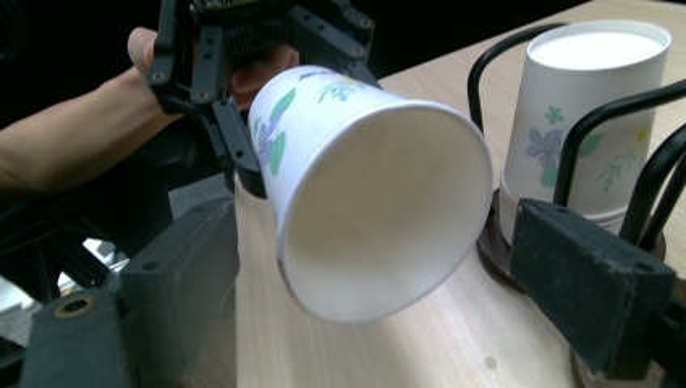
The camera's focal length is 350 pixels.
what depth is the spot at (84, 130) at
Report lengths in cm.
32.9
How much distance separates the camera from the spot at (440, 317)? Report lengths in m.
0.221
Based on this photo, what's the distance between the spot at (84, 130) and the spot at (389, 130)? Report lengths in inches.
12.8
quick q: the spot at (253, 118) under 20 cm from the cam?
yep
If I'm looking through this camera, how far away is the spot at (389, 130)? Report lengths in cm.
13.9
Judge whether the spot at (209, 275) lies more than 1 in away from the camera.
yep
